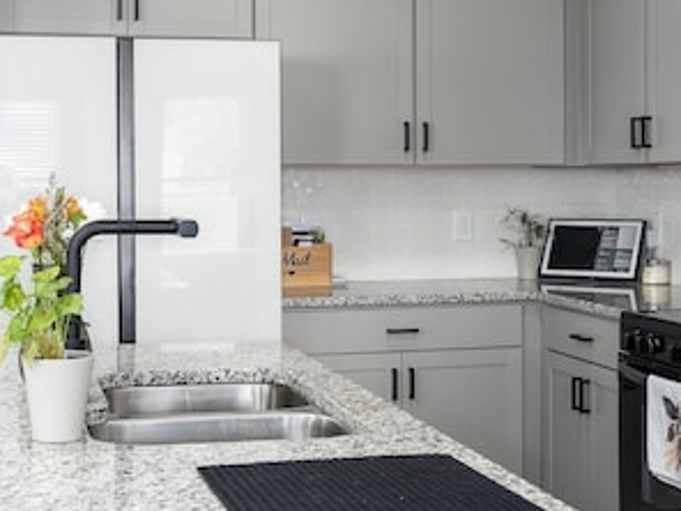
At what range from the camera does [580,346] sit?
12.9ft

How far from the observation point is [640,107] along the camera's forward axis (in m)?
4.12

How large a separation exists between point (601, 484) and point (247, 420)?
6.49ft

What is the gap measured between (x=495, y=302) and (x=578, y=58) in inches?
39.6

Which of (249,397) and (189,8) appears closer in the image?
(249,397)

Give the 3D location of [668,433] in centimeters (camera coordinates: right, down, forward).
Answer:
(84, 46, 321)

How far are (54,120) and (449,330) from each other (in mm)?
1494

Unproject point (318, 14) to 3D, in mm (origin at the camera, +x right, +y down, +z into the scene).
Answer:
(-77, -843, 4280)

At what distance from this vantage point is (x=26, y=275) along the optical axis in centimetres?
354

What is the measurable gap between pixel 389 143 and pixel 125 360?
78.8 inches

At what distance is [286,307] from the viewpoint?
4.05 meters

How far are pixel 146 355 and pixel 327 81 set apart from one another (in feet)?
6.18

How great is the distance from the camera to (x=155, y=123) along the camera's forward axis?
12.0 feet

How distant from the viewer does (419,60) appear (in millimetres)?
4399

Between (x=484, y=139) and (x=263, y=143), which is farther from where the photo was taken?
(x=484, y=139)

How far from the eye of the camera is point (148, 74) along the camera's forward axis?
3635 millimetres

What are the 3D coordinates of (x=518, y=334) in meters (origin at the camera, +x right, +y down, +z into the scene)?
(0.61, 0.27, 4.25)

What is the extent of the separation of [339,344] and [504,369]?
1.94 ft

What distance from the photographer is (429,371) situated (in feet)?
13.7

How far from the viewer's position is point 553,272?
465 centimetres

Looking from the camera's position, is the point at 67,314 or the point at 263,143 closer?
the point at 67,314

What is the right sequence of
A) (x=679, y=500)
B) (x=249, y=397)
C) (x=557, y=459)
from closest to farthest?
(x=249, y=397), (x=679, y=500), (x=557, y=459)

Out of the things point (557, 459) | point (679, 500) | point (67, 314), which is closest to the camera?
point (67, 314)
